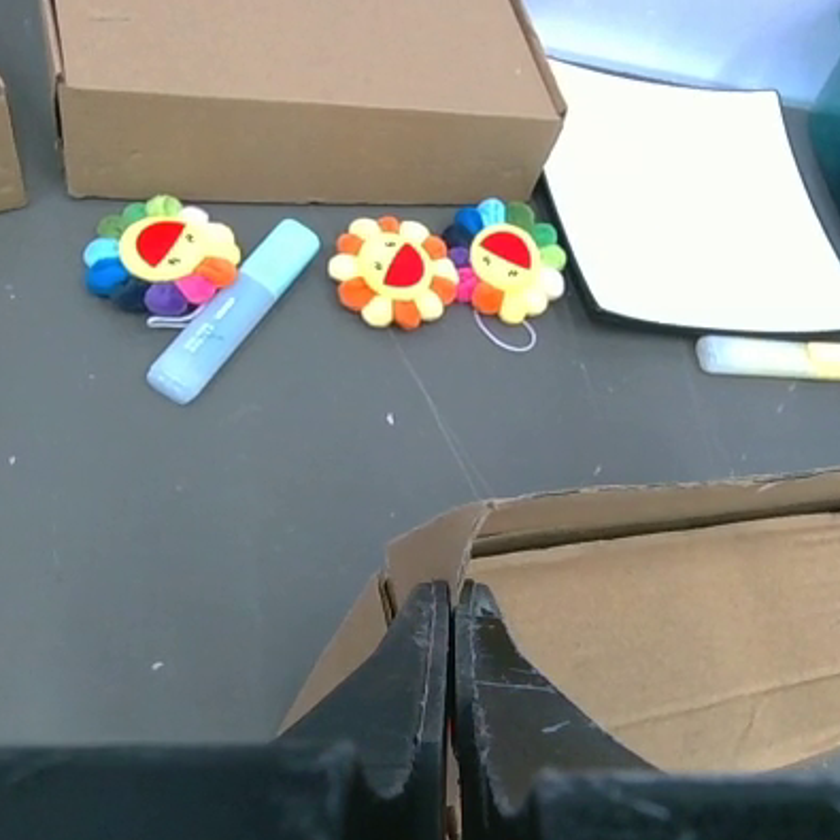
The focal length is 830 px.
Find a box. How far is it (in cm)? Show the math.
Pixel: (279, 94)
Edge pixels: (56, 95), (558, 95)
Apparent span = 558 - 56 = 502 px
Real span ≈ 25.8 cm
Depth = focal length · real span / apparent span = 830 · 25.8 / 502 = 42.7 cm
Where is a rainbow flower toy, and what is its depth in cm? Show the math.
Pixel: (162, 258)
Edge pixels: (98, 227), (220, 288)
Apparent span = √((220 - 98)² + (288 - 227)²) = 136 px
Real span ≈ 6.7 cm
Depth = focal length · real span / apparent span = 830 · 6.7 / 136 = 40.9 cm
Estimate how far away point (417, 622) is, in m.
0.12
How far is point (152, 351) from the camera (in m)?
0.38
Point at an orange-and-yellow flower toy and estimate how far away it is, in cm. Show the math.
Pixel: (392, 269)
Edge pixels: (330, 273), (456, 273)
Apparent span = 456 - 330 = 126 px
Real span ≈ 6.7 cm
Depth = focal length · real span / apparent span = 830 · 6.7 / 126 = 44.1 cm
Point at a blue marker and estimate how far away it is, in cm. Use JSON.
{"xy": [205, 347], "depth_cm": 37.9}
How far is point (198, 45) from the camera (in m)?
0.39
